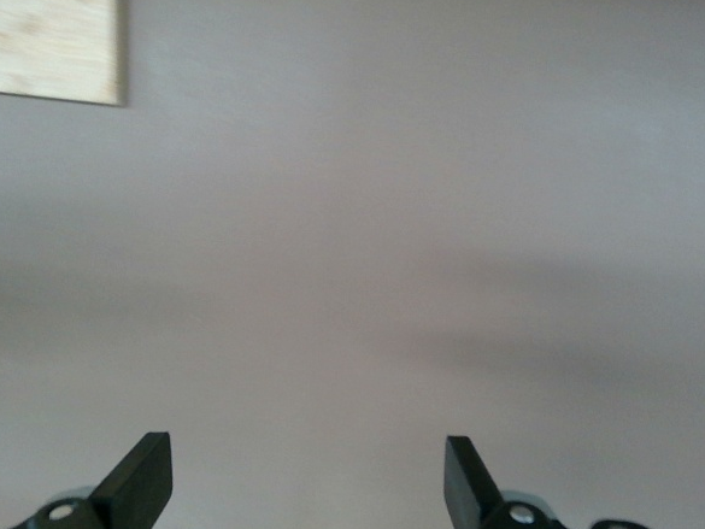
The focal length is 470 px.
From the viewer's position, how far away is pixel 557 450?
536 millimetres

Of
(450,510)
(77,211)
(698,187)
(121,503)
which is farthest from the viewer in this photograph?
(77,211)

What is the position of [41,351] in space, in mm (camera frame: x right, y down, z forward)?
(-370, 103, 540)

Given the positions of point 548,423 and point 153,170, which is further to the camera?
point 548,423

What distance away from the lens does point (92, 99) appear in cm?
46.8

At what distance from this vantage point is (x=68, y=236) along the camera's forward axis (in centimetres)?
50.8

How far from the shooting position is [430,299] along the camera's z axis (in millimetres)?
504

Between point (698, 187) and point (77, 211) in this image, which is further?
point (77, 211)

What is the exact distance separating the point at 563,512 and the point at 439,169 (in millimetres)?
437

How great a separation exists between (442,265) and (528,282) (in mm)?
92

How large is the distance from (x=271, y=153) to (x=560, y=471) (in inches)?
19.23

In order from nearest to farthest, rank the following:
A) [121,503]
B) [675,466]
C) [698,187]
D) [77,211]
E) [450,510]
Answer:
1. [121,503]
2. [450,510]
3. [698,187]
4. [77,211]
5. [675,466]

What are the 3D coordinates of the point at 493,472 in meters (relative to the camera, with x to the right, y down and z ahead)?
(0.167, 0.247, 0.547)

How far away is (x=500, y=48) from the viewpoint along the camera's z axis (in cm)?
44.5

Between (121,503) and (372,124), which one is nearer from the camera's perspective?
(121,503)

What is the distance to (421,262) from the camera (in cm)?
49.5

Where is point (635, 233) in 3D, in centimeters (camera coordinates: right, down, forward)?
(28.8, -3.2, 47.7)

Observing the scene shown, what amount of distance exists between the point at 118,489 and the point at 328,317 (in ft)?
1.318

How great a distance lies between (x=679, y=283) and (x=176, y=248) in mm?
533

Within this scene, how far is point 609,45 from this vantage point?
0.440 metres

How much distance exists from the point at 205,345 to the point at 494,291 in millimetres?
327

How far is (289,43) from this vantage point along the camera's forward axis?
0.453 m

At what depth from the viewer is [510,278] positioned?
1.622 feet
